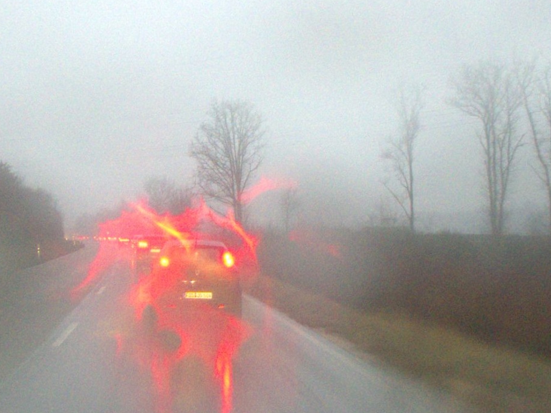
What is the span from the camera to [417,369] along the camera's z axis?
38.2ft

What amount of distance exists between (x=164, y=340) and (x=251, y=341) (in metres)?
1.50

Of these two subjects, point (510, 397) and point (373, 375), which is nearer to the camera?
point (510, 397)

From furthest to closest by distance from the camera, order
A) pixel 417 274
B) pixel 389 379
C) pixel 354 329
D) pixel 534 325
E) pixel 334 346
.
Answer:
pixel 417 274
pixel 534 325
pixel 354 329
pixel 334 346
pixel 389 379

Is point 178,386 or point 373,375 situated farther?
point 178,386

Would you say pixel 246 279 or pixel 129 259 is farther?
pixel 129 259

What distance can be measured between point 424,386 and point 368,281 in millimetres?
21823

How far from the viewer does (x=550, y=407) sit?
9.28 metres

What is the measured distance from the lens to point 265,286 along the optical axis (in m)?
16.8

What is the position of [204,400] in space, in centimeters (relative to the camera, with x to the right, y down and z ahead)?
(-119, 314, 1646)

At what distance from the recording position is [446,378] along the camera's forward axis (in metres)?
10.8

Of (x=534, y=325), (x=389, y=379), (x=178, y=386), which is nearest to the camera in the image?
(x=389, y=379)

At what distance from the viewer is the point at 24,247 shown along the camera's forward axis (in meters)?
55.8

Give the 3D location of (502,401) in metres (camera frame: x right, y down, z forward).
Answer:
(2.16, 1.77, 9.47)

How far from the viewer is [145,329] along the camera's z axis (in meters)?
16.6

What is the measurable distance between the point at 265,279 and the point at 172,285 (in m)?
1.60

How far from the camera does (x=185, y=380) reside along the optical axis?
16.6 m

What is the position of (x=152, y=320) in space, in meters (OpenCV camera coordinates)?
(-2.10, 1.85, 16.51)

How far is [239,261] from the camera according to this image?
16.8 m

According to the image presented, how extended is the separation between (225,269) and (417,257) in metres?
13.4

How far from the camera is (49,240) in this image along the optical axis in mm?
55759

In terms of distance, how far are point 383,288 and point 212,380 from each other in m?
13.2

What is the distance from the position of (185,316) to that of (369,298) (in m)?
15.6
